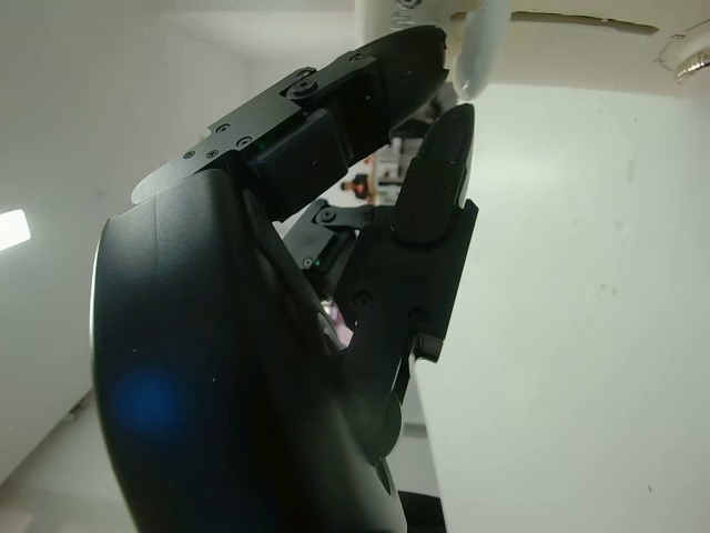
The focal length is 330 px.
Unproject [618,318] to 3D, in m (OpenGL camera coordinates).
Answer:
(0.172, -0.038, -0.207)

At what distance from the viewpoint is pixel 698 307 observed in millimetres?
156

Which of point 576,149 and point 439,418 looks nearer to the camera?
point 576,149

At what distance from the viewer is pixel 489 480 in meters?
0.39

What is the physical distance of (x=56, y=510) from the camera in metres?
2.55

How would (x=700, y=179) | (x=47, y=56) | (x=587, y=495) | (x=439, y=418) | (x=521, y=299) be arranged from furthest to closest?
1. (x=47, y=56)
2. (x=439, y=418)
3. (x=521, y=299)
4. (x=587, y=495)
5. (x=700, y=179)

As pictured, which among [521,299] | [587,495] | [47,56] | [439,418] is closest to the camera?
[587,495]

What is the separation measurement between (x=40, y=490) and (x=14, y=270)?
1.86 metres

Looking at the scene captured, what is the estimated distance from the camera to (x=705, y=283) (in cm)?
15.3

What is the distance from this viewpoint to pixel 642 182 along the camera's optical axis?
191mm

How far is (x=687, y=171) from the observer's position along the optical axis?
16.4cm

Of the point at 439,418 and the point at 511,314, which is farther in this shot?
the point at 439,418

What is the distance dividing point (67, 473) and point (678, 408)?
4.08 meters

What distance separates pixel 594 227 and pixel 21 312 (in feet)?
12.02

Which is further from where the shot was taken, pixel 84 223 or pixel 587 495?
pixel 84 223

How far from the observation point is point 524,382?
0.32m

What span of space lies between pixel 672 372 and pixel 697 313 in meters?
0.04

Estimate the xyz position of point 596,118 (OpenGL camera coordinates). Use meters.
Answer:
(0.177, 0.099, -0.231)

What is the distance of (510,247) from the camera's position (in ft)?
1.17

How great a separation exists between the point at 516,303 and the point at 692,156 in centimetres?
20.5

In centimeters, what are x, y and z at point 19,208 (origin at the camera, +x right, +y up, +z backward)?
(-243.9, 36.9, -240.6)

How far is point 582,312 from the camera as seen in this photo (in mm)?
240

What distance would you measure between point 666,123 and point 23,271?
3.58m
